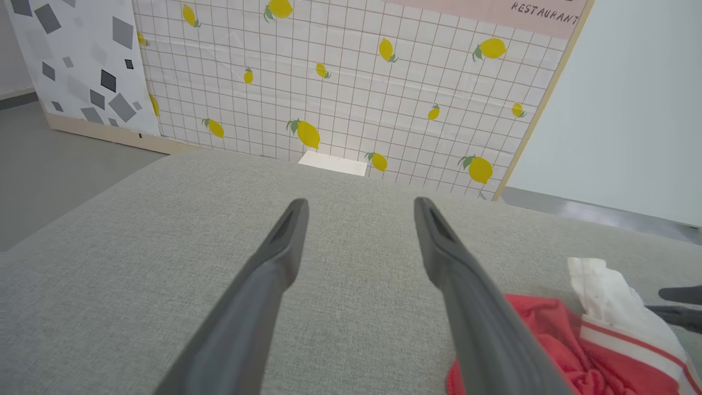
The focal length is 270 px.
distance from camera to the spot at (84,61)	90 centimeters
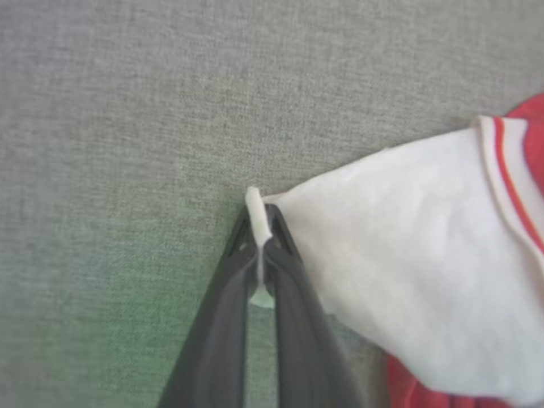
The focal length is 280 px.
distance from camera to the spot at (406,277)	11 centimeters
